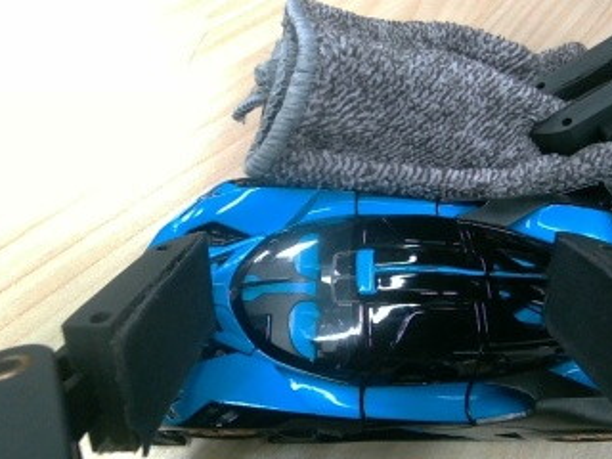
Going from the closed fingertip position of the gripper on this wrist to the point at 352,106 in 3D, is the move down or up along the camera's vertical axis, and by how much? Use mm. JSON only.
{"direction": "up", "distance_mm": 43}

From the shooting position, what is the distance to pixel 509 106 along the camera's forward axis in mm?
130

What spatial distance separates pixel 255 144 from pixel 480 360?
0.083 metres

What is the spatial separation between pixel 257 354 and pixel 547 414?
68mm

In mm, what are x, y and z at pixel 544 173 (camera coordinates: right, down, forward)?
(75, -18, 125)

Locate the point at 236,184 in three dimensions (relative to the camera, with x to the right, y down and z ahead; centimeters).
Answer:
(-2.0, -1.3, 12.2)

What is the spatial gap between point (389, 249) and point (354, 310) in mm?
17

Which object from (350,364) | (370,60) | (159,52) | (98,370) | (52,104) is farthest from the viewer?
(159,52)

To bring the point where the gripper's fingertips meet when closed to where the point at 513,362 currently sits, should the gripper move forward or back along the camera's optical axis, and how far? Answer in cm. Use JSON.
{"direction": "back", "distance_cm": 1.9}

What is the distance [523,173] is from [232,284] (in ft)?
0.312

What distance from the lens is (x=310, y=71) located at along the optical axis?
0.112 meters

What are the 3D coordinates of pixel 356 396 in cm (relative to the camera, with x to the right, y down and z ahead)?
(1.2, 3.8, 9.3)

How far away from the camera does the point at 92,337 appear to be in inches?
2.42

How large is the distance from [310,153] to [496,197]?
58 mm

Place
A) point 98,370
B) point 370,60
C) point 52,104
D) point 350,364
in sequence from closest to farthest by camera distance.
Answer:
point 98,370 < point 350,364 < point 370,60 < point 52,104

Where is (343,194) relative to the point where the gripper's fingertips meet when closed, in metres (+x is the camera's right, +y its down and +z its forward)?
(-0.007, -0.018, 0.010)

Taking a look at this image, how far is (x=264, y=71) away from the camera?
0.136m

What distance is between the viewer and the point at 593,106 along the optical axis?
0.406ft

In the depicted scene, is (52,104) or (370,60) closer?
(370,60)

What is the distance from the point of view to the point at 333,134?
0.118m

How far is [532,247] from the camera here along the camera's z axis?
107 mm

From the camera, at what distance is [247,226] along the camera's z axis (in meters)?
0.118

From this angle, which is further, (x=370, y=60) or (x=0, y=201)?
(x=0, y=201)

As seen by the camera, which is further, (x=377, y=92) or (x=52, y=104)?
(x=52, y=104)

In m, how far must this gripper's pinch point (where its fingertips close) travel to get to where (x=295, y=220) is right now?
0.024

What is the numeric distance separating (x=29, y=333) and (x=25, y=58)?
12.8 cm

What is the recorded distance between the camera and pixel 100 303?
6.7cm
